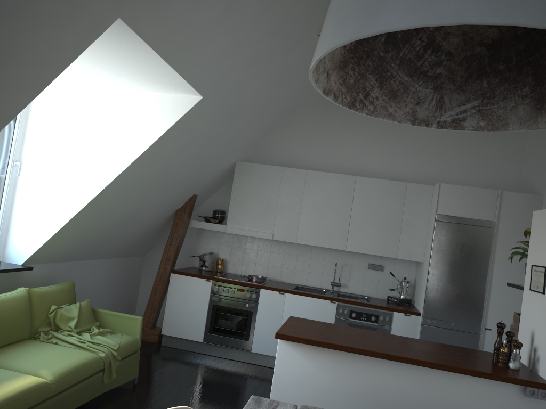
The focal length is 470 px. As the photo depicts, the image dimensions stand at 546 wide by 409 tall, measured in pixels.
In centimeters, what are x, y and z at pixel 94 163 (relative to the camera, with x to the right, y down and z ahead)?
(-153, -36, 407)

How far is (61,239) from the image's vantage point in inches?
168

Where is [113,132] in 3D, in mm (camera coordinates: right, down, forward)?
(-1366, -620, 4060)

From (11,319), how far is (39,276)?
3.11 ft

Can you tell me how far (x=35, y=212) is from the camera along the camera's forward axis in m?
4.13

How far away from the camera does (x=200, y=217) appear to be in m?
6.45

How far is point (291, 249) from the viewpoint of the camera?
620cm

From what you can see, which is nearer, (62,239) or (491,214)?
(62,239)

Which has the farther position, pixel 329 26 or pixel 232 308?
pixel 232 308

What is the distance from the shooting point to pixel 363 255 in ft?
19.8

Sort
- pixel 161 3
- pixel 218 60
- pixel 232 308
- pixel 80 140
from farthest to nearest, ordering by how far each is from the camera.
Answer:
pixel 232 308 → pixel 80 140 → pixel 218 60 → pixel 161 3

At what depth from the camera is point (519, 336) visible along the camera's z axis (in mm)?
3425

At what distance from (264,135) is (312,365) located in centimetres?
342

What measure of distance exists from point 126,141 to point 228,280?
221 cm

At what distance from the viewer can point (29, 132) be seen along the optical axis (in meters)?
4.20

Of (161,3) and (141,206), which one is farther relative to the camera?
(141,206)

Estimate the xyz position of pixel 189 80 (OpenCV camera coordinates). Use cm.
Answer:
(-63, -94, 357)

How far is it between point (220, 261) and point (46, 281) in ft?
7.38

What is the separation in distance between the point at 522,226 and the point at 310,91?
2.83 meters

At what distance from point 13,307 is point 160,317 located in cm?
303

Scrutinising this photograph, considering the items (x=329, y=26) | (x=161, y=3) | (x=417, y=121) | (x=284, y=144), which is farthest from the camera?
(x=284, y=144)

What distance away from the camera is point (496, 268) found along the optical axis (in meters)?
5.06

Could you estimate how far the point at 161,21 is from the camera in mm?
2805
